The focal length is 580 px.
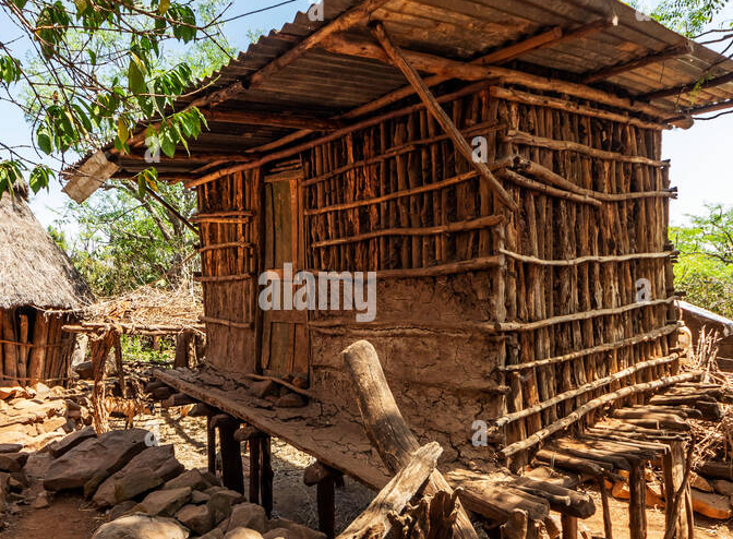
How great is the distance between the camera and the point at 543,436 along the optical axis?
526 centimetres

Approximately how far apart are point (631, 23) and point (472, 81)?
129 centimetres

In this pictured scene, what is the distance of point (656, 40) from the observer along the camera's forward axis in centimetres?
516

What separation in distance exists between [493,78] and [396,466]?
3937mm

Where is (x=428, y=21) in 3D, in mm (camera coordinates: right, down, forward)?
(411, -1743, 4508)

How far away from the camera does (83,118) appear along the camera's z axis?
2748mm

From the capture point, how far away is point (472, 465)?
15.9 ft

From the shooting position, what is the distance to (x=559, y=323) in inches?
225

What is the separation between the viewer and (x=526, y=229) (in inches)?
214

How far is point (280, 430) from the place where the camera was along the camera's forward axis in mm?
6065

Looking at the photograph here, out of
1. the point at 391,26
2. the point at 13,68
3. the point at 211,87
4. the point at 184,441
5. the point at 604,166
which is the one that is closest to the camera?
the point at 13,68

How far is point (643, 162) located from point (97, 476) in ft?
24.6

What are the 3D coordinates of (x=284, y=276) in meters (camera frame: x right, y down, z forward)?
(-1.13, 0.13, 7.75)

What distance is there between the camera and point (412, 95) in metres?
6.11

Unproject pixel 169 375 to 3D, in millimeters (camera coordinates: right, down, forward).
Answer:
(-3221, 1744, 9079)

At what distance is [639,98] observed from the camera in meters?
7.18

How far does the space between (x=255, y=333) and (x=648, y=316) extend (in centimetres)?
500

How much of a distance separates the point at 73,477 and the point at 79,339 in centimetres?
908

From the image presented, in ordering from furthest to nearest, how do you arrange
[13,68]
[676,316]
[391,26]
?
[676,316] → [391,26] → [13,68]

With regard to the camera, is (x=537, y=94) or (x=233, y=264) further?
(x=233, y=264)

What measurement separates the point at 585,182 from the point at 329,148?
280cm

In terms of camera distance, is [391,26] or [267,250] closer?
[391,26]

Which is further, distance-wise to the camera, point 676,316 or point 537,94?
point 676,316
